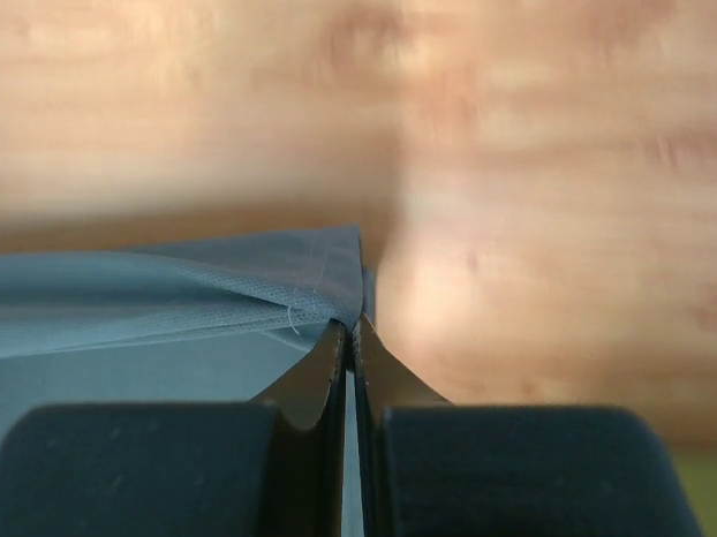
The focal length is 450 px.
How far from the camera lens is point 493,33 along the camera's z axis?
205 millimetres

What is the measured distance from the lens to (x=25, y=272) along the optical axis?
23.3cm

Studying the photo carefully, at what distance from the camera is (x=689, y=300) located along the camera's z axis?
9.24 inches

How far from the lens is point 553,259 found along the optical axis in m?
0.233

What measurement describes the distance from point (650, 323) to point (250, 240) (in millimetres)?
217

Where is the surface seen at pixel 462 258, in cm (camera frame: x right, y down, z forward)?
(5.5, -0.5, 23.7)

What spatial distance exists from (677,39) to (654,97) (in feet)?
0.082

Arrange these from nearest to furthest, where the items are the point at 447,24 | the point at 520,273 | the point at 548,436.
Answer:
the point at 548,436 < the point at 447,24 < the point at 520,273

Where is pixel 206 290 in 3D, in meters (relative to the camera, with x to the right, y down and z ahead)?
(-0.069, 0.010, 0.203)

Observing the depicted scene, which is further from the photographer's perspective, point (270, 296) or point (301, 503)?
point (270, 296)

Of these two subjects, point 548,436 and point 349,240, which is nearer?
point 548,436

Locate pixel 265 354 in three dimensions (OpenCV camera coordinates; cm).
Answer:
(-5.2, 4.8, 24.8)

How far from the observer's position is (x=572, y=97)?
0.691ft

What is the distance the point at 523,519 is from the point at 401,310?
0.219 metres

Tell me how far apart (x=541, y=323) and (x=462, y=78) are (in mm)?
134

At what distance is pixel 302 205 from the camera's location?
0.234 metres

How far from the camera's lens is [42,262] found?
229 mm

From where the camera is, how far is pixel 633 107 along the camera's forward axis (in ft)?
0.689

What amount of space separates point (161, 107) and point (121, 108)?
22mm

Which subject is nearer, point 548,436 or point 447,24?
point 548,436

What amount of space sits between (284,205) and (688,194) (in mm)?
203

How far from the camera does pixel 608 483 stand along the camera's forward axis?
0.101ft

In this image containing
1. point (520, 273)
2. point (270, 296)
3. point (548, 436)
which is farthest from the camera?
point (520, 273)
